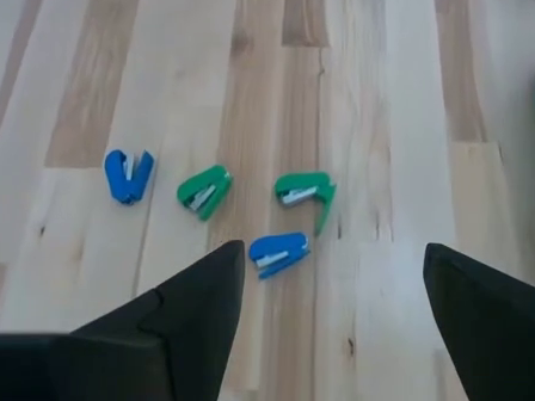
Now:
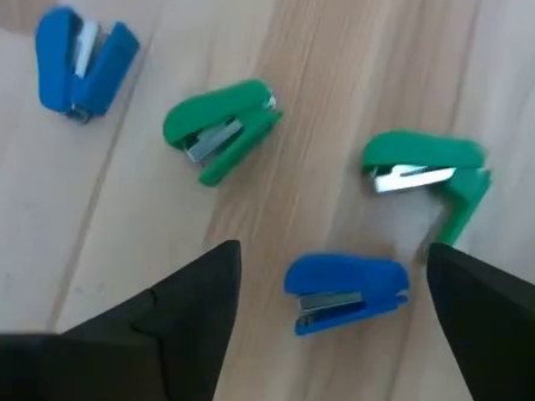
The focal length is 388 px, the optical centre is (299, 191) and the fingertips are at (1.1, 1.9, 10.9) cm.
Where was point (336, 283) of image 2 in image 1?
[274, 249]
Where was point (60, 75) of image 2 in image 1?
[120, 182]
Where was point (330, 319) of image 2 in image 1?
[275, 267]
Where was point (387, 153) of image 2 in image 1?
[285, 185]
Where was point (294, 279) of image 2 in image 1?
[253, 252]
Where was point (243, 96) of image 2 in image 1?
[213, 173]
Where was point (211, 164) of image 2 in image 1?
[203, 209]
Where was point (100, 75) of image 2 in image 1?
[139, 178]
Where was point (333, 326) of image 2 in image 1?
[277, 269]
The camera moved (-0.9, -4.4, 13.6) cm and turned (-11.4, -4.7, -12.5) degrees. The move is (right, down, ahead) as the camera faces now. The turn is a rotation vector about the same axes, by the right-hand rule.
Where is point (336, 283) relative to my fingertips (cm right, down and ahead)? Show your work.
Match in image 1: (274, 249)
Lens distortion: small
With the camera's turn undone = (274, 249) rotated by (11.4, 4.7, 12.5) degrees = (302, 169)
Parallax in y = 169 - 283 = -114 px
Pixels from centre = 169 - 191 = -22 px
Depth = (focal length · move down - pixels from centre · move ahead) / parallax = (388 · (-4.4) - (-22) · 13.6) / (-114) = (-1707.2 - (-299.2)) / (-114) = -1408 / (-114) = 12.4 cm
Right of the camera = (x - centre x) · depth / focal length = (336 - 299) · 12.4 / 388 = 1.2 cm
Down from the camera = (y - centre y) · depth / focal length = (283 - 191) · 12.4 / 388 = 2.9 cm
Offset = (right, down, depth) - fingertips = (1.2, 2.9, 12.4) - (1.1, 1.9, 10.9) = (0.1, 1.0, 1.5) cm
Would the fingertips close on that exact spot? maybe
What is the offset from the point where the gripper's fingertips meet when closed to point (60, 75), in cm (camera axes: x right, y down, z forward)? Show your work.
Match in image 1: (120, 182)
Lens distortion: small
With the camera's turn undone = (120, 182) rotated by (11.4, 4.7, 12.5) degrees = (166, 70)
Parallax in x = 166 - 60 = 106 px
Pixels from centre = 166 - 299 = -133 px
Depth = (focal length · move right - pixels from centre · move ahead) / parallax = (388 · (-0.9) - (-133) · 13.6) / 106 = (-349.2 - (-1808.8)) / 106 = 1459.6 / 106 = 13.8 cm
Right of the camera = (x - centre x) · depth / focal length = (60 - 299) · 13.8 / 388 = -8.5 cm
Down from the camera = (y - centre y) · depth / focal length = (75 - 191) · 13.8 / 388 = -4.1 cm
Offset = (right, down, depth) - fingertips = (-8.5, -4.1, 13.8) - (1.1, 1.9, 10.9) = (-9.6, -6.0, 2.9) cm
Would the fingertips close on that exact spot? no
